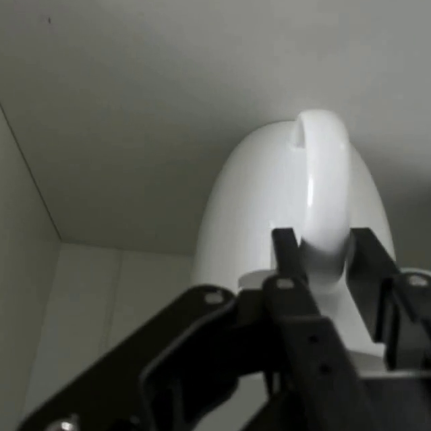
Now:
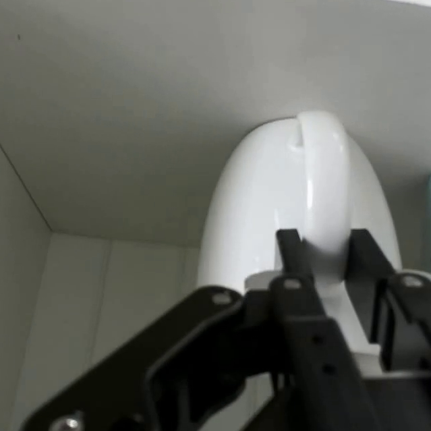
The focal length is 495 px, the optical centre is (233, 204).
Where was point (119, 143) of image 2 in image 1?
[141, 141]
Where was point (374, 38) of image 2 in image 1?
[415, 22]
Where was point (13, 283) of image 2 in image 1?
[24, 291]
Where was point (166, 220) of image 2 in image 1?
[181, 227]
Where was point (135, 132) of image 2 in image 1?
[158, 129]
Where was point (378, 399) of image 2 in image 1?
on the gripper
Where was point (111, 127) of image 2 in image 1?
[134, 124]
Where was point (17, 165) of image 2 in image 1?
[32, 166]
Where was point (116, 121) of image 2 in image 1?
[139, 117]
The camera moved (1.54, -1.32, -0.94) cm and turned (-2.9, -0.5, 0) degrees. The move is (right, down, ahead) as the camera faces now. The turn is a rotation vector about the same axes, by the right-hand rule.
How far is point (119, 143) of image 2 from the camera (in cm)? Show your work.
In image 1: (141, 141)
Lens distortion: small
Without the rotation = (141, 141) rotated by (2.9, 0.5, 0) degrees = (145, 115)
Disparity in y = 115 - 143 = -28 px
Pixels from centre = 115 - 204 = -89 px
Depth = (focal length · move down - pixels from centre · move ahead) / disparity = (495 · (-1.32) - (-89) · (-0.94)) / (-28) = (-653.4 - 83.66) / (-28) = -737.06 / (-28) = 26.3 cm
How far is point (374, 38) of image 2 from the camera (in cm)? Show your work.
In image 1: (415, 22)
Lens distortion: small
Without the rotation = (415, 22) rotated by (2.9, 0.5, 0) degrees = (424, -8)
Disparity in x = 424 - 374 = 50 px
Pixels from centre = 424 - 233 = 191 px
Depth = (focal length · move right - pixels from centre · move ahead) / disparity = (495 · 1.54 - 191 · (-0.94)) / 50 = (762.3 - (-179.54)) / 50 = 941.84 / 50 = 18.8 cm
